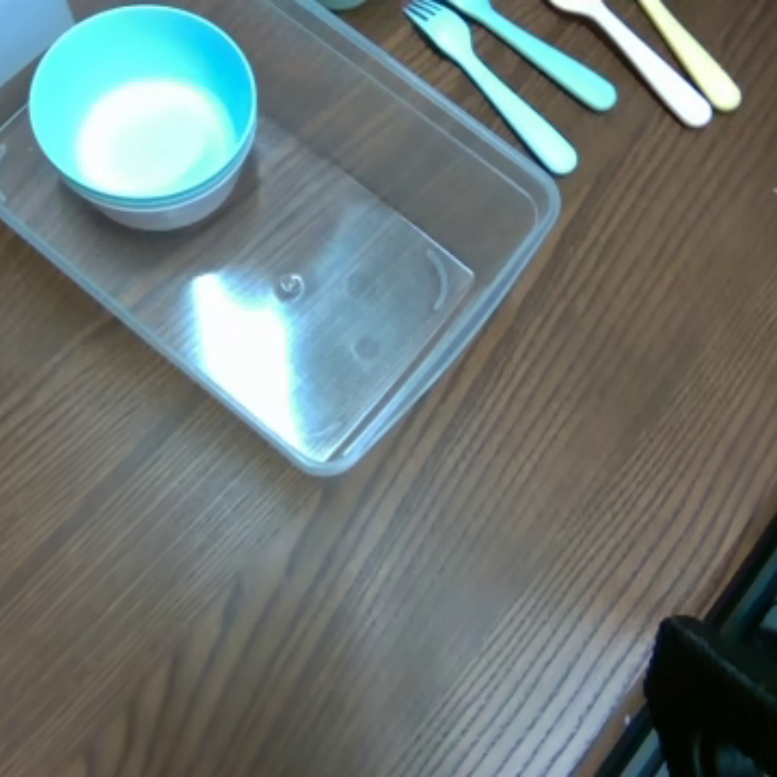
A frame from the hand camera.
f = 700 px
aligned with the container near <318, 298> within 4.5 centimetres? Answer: No
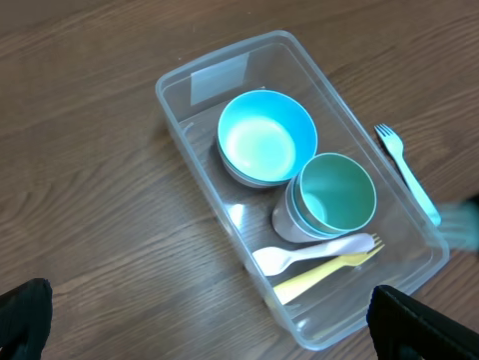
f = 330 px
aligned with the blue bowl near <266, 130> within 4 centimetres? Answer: No
